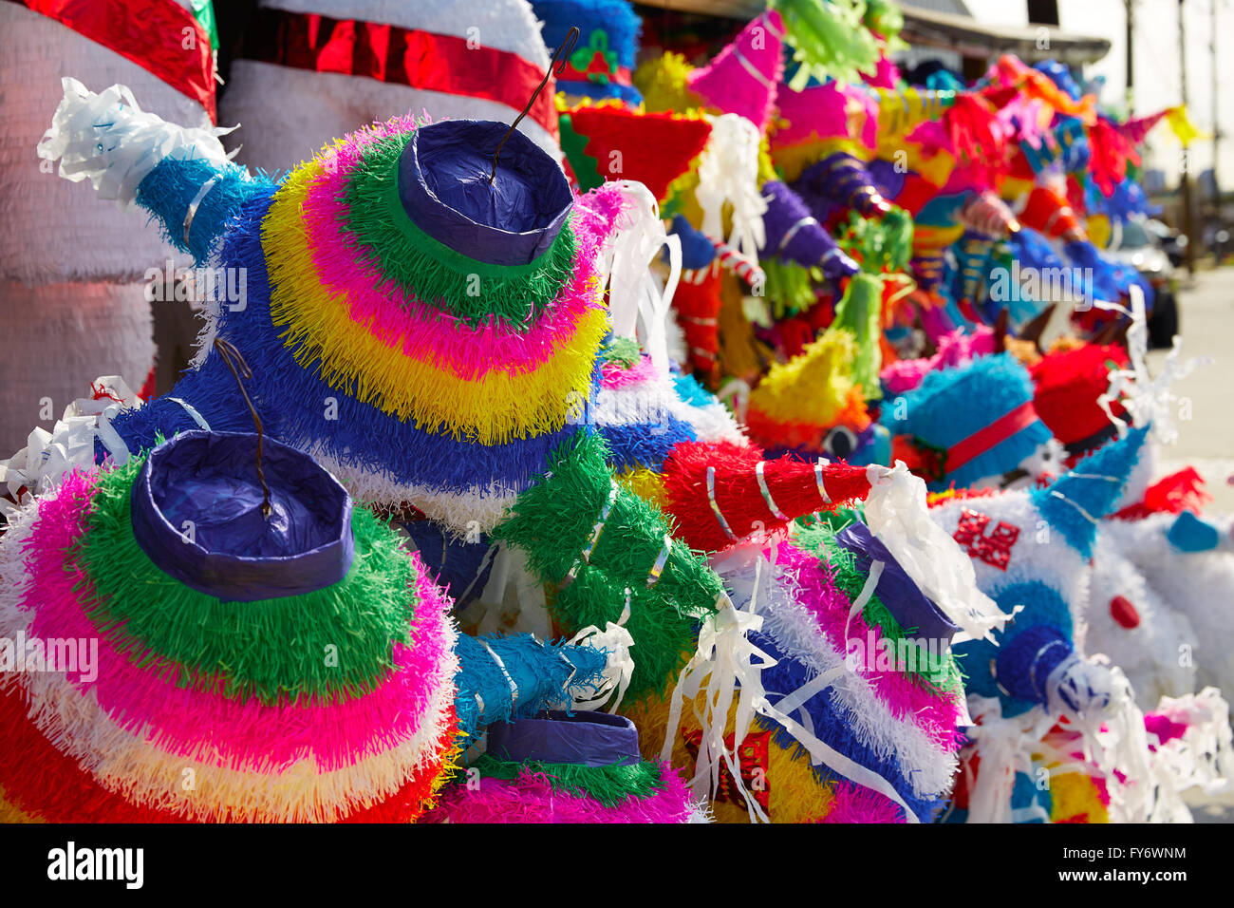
the white paper streamer @ (120, 140) z distance from camera (meters) = 1.4
the white ribbon tassel @ (722, 689) z distance from camera (meters) = 1.4
the spot at (164, 7) z distance from camera (meters) = 1.7
the paper tassel @ (634, 274) z distance from camera (meters) = 1.6
